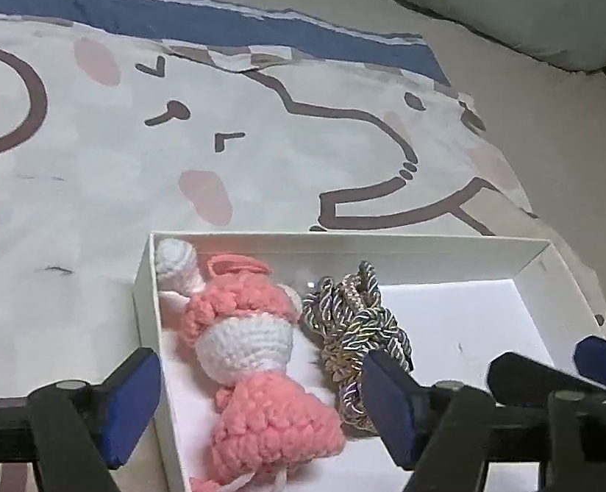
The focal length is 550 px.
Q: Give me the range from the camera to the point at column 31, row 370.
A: 22.7cm
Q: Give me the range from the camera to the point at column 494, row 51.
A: 79.1cm
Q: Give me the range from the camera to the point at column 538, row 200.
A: 56.2cm
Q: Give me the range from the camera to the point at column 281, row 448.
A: 21.3cm
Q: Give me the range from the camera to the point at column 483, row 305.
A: 40.0cm
